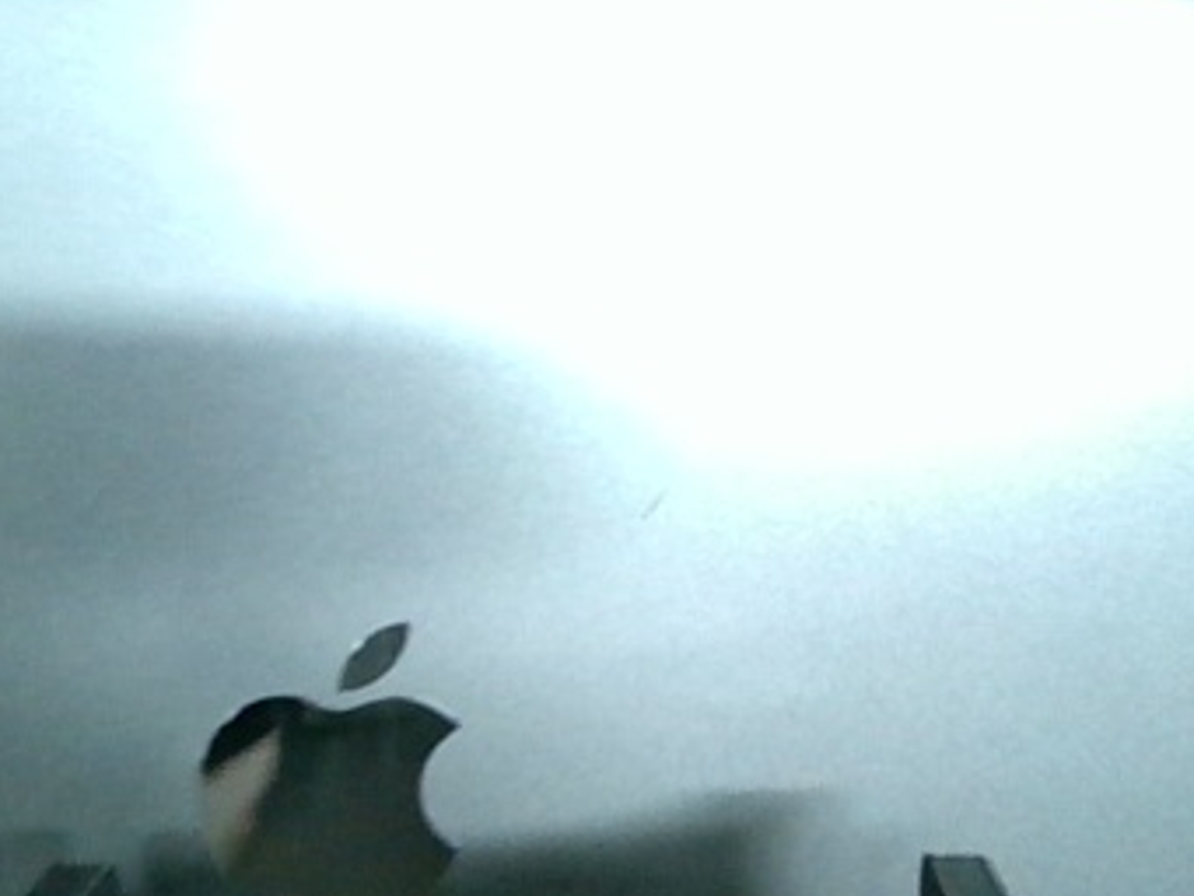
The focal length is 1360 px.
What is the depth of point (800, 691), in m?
0.18
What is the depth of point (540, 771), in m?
0.17
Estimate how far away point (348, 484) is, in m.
0.17
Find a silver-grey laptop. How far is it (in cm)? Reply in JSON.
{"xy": [85, 274], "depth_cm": 15.7}
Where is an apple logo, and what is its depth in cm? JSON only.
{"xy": [309, 796], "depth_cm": 16.6}
